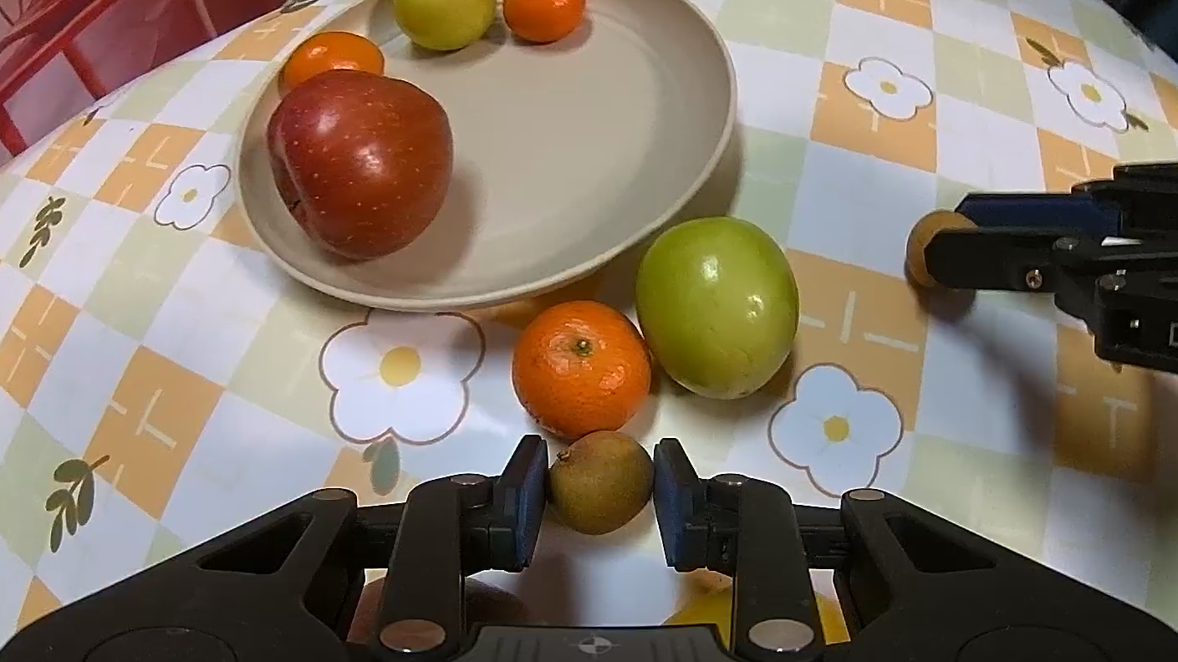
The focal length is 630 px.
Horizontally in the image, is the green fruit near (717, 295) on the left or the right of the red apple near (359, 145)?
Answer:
right
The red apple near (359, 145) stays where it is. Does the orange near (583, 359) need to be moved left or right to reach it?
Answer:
left
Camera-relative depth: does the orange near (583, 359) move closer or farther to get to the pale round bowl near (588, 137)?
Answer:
farther
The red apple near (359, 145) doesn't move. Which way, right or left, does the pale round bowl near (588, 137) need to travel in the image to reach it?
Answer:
left
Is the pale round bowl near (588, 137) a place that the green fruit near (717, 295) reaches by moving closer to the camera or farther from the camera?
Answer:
farther
